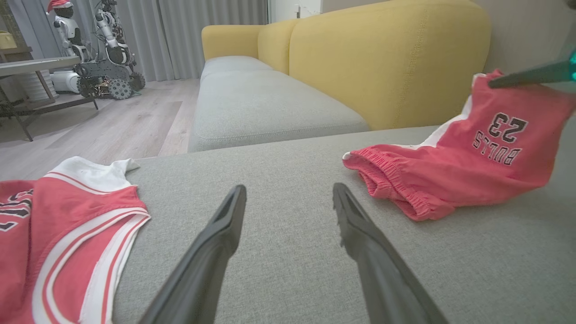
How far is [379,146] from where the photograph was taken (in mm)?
296

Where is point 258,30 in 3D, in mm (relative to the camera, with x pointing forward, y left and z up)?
(2454, 334, 1599)

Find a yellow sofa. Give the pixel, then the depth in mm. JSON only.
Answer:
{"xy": [387, 58], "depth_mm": 650}

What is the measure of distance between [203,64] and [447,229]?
375.8 cm

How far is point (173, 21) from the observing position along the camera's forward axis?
292.3 centimetres

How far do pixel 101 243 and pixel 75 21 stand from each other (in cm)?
388.7

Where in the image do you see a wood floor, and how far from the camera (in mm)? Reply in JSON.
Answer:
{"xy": [113, 122], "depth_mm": 1671}

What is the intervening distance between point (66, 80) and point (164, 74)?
1149mm

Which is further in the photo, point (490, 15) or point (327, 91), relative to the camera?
point (327, 91)

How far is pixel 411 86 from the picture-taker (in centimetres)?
61.9

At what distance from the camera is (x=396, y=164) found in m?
0.255

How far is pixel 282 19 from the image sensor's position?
248.4 centimetres

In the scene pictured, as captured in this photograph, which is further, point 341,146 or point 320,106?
point 320,106

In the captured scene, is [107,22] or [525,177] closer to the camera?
[525,177]

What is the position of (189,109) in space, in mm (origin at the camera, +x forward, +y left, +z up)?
(1953, 883, 559)

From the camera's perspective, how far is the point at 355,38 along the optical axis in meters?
0.789

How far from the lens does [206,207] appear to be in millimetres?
274

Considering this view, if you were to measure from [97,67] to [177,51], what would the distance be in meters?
1.138

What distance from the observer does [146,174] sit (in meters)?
0.353
